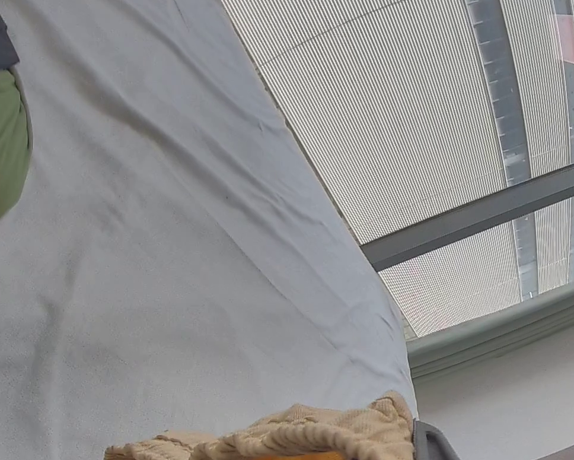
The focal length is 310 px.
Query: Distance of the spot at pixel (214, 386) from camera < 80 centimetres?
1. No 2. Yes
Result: 2
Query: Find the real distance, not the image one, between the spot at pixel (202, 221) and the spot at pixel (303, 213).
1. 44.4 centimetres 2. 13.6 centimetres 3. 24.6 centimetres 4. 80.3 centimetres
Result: 1
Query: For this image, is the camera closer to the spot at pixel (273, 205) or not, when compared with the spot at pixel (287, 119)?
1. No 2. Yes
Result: 2
